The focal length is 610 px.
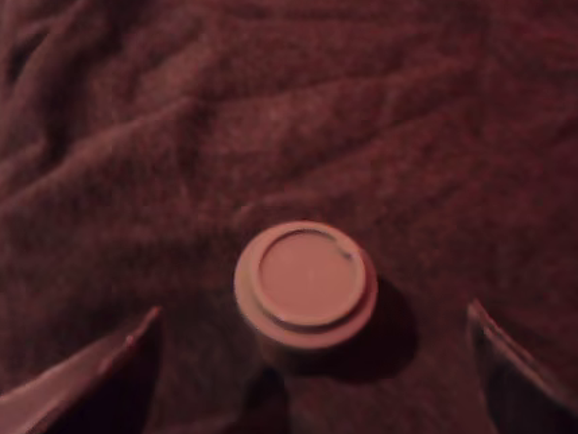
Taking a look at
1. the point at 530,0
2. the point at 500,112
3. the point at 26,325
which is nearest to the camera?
the point at 26,325

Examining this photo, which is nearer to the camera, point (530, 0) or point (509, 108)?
point (509, 108)

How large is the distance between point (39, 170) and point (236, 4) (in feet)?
0.403

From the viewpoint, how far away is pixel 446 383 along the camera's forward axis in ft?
0.599

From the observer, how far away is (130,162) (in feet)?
0.678

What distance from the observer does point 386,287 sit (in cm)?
19.9

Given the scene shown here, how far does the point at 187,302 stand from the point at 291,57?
0.126 meters

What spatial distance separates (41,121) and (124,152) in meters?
0.034

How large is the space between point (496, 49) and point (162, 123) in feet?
0.538

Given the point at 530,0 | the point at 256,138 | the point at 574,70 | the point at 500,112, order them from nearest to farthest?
the point at 256,138
the point at 500,112
the point at 574,70
the point at 530,0

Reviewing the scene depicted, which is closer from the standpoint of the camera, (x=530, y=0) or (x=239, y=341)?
(x=239, y=341)

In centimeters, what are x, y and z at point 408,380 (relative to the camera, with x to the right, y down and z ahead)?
(3.5, 4.8, 18.1)

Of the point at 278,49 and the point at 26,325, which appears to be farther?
the point at 278,49

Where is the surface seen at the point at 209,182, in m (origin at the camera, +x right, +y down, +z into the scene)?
(-0.027, -0.012, 0.209)

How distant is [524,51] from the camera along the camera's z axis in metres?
0.287

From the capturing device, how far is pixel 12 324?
0.165m

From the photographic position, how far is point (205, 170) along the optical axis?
212 mm

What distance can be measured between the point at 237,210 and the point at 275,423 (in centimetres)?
7.0

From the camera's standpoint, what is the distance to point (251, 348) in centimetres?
18.0

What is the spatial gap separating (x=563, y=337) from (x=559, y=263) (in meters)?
0.029

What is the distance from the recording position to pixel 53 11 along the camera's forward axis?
0.247 m

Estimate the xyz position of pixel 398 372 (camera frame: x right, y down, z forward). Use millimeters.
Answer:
(32, 46, 182)

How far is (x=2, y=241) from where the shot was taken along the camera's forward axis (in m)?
0.178
